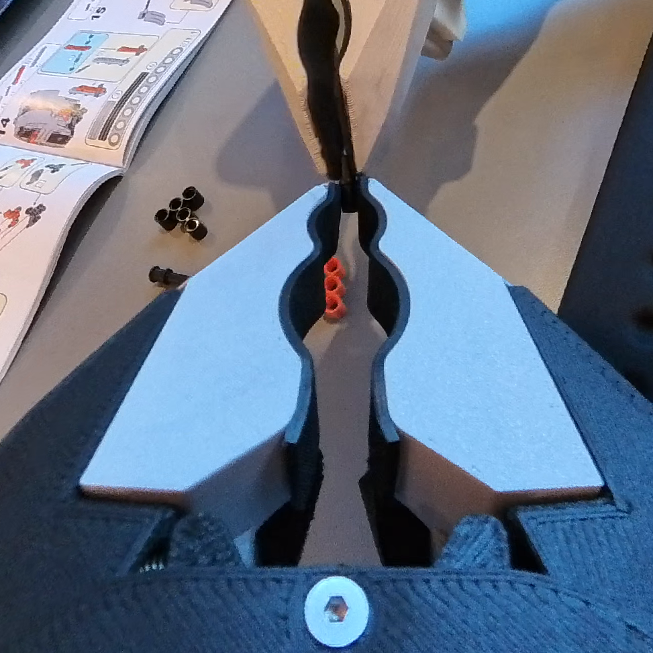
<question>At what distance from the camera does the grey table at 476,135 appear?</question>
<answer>about 22.2 centimetres</answer>
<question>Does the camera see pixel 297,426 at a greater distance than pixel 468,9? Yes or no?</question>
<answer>no</answer>
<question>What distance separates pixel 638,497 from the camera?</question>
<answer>about 6.6 centimetres</answer>
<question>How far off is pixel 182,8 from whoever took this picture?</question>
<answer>about 30.7 centimetres</answer>
